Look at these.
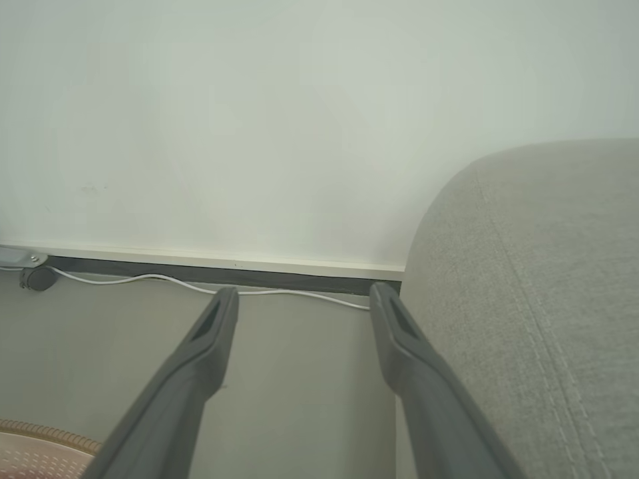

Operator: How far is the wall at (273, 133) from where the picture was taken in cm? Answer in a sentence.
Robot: That's 49.3 cm.
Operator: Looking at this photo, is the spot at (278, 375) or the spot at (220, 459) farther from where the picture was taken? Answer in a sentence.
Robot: It would be the spot at (278, 375).
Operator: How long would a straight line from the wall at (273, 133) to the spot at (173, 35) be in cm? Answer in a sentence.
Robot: The distance is about 17.4 cm.
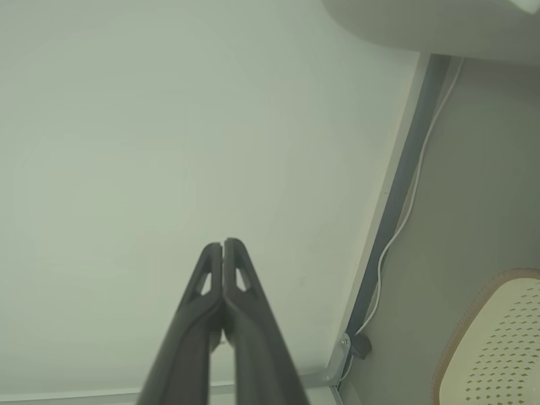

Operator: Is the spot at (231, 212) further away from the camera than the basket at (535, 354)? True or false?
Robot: True.
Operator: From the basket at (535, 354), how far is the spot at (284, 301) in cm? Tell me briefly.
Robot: Close to 52.7 cm.
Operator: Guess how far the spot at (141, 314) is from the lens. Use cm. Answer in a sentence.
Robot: Its depth is about 78.9 cm.
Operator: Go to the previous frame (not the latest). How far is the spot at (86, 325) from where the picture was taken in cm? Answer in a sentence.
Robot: It's about 61.5 cm away.
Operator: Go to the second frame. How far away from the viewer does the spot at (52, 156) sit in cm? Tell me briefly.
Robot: Depth: 58.6 cm.
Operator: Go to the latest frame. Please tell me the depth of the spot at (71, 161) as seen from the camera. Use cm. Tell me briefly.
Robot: Around 60.0 cm.
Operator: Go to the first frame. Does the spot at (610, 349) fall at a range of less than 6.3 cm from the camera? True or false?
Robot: False.
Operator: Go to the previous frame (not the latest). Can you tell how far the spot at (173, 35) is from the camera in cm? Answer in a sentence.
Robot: Its depth is about 43.0 cm.
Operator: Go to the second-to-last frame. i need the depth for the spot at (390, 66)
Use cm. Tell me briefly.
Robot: Maybe 42.0 cm.
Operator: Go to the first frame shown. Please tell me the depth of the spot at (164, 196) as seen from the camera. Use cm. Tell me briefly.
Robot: About 59.4 cm from the camera.
